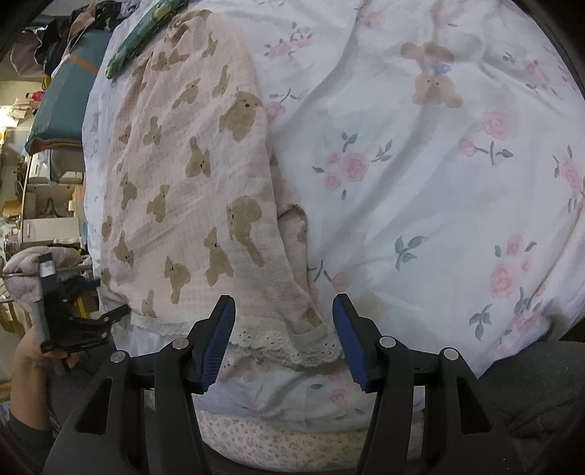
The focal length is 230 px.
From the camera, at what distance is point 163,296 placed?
0.212m

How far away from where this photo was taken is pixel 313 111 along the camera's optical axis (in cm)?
14.1

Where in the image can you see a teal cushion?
(62, 110)

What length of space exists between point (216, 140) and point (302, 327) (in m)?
0.158

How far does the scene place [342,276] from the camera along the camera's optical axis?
0.451 feet

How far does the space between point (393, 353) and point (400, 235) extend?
0.237 ft

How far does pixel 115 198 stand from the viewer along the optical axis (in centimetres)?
26.0

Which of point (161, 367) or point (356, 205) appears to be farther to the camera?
point (356, 205)

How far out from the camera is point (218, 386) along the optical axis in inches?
7.41

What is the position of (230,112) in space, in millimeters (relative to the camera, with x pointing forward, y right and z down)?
(165, -45, -112)

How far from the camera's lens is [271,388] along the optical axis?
15.8cm

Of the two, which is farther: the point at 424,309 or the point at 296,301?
the point at 296,301

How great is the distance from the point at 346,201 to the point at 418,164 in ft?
0.168

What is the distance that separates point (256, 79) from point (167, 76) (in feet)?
0.511

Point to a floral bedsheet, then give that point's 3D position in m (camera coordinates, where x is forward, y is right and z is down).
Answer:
[421, 175], at (0.109, 0.080, -0.039)

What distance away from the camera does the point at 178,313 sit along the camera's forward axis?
198 millimetres

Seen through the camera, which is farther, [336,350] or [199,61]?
[199,61]

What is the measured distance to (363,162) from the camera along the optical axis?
4.98 inches

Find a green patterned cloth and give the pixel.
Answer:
(143, 37)

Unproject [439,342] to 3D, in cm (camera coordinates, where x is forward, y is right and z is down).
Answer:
(9.6, 8.9, 5.6)
